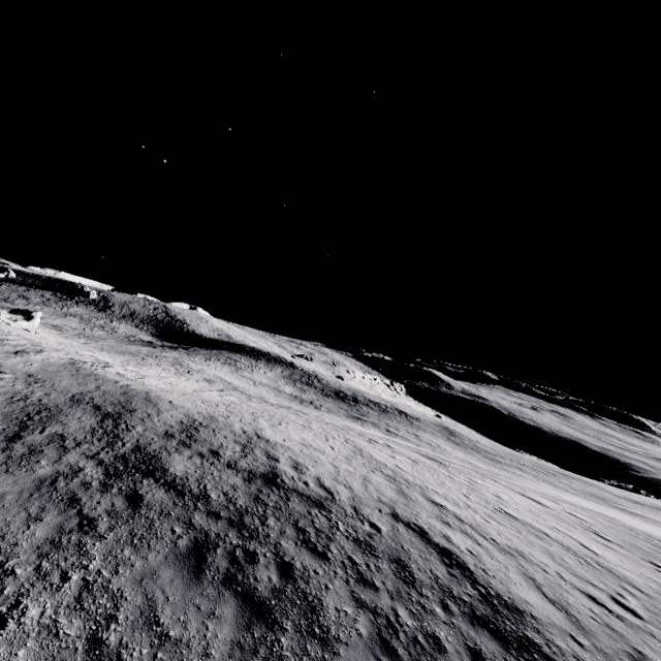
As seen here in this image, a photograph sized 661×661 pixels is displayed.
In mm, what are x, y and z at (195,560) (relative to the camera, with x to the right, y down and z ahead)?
(-2834, 4832, 6949)

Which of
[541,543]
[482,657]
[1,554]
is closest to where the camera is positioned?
[1,554]

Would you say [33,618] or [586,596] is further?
[586,596]

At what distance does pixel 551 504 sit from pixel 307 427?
1477 centimetres

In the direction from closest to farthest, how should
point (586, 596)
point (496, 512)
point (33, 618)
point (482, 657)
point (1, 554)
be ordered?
point (33, 618), point (1, 554), point (482, 657), point (586, 596), point (496, 512)

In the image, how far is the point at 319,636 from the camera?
237 inches

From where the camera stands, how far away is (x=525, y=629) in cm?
757

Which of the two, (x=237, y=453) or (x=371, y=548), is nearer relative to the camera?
(x=371, y=548)

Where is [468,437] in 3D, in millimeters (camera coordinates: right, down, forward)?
(26179, 20296, 62750)

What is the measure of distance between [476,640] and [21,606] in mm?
8338

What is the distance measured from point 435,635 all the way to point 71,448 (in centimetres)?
1027

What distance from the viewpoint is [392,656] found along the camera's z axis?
238 inches

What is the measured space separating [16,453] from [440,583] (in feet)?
37.0

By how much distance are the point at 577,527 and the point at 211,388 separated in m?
30.8

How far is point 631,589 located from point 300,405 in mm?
41780

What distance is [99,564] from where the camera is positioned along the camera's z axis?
6.26 meters

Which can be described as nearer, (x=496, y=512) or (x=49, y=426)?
(x=49, y=426)

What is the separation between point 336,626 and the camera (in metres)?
6.32

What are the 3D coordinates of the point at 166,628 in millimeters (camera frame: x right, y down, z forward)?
(-2720, 4952, 5492)

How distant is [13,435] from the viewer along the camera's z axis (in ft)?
30.2

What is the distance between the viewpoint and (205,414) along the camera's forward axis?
15.0 metres

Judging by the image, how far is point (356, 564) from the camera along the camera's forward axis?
8.09m

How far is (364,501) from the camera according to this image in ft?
37.1
